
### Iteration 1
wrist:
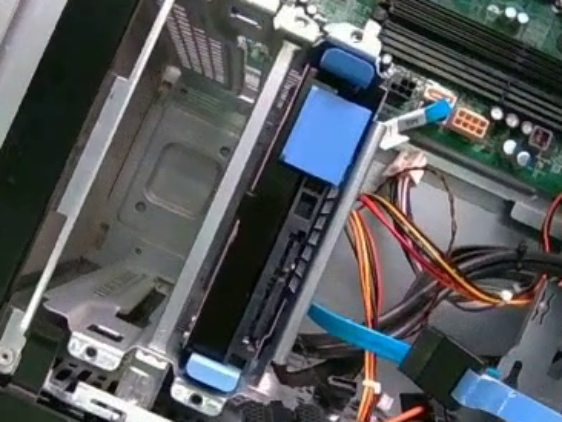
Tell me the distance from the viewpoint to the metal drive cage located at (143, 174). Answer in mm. 340 mm

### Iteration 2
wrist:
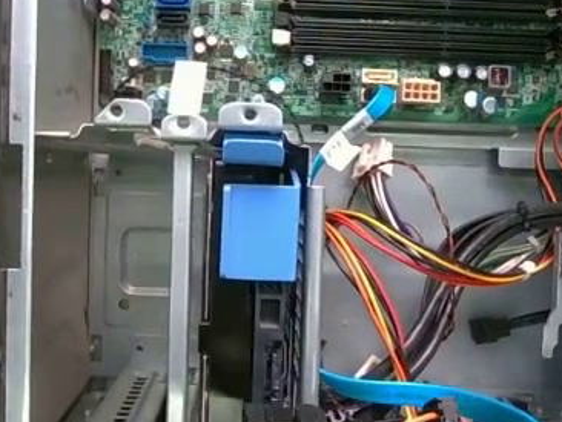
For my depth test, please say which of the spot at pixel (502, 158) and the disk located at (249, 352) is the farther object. the spot at pixel (502, 158)

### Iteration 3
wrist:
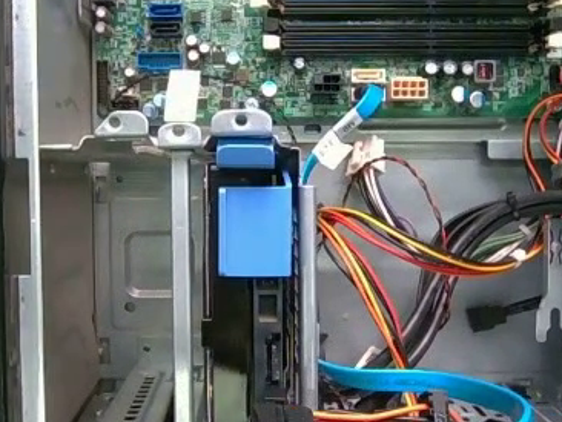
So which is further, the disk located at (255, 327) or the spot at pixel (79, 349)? the spot at pixel (79, 349)
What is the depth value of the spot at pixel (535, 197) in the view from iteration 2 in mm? 324 mm

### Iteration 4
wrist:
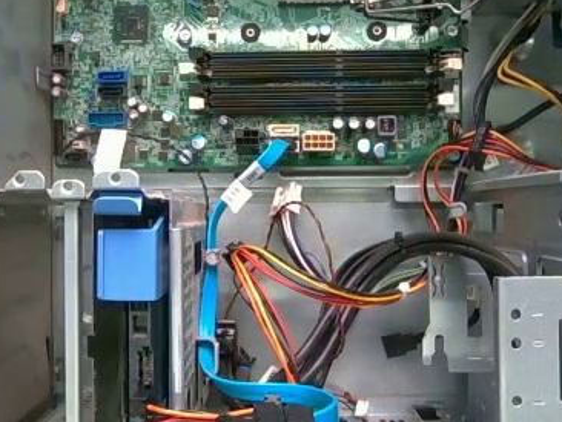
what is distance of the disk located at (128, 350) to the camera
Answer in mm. 226 mm
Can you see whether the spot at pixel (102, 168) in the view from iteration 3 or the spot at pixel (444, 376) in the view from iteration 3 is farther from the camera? the spot at pixel (102, 168) in the view from iteration 3
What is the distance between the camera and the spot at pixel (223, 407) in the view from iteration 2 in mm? 172 mm

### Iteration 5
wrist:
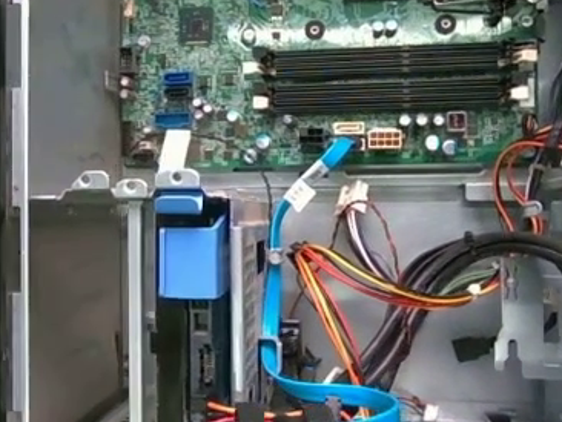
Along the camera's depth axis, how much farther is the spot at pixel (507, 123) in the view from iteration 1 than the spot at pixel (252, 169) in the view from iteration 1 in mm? 128 mm
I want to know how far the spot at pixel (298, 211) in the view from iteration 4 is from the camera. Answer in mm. 355 mm
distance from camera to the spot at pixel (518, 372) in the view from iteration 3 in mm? 343 mm
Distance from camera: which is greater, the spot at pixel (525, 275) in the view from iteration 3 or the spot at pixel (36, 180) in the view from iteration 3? the spot at pixel (525, 275) in the view from iteration 3
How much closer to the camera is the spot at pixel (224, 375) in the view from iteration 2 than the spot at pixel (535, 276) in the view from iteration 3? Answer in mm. 165 mm
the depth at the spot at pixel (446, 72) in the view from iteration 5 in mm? 347 mm
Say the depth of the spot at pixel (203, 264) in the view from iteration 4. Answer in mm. 302 mm
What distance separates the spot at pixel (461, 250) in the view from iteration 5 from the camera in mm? 313 mm
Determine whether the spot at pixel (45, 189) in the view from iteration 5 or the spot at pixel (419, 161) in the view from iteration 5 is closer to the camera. the spot at pixel (45, 189) in the view from iteration 5
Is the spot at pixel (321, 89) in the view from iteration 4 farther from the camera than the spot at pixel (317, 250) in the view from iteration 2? yes
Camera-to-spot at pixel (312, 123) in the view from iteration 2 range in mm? 312 mm
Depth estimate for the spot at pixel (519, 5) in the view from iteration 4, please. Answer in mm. 354 mm
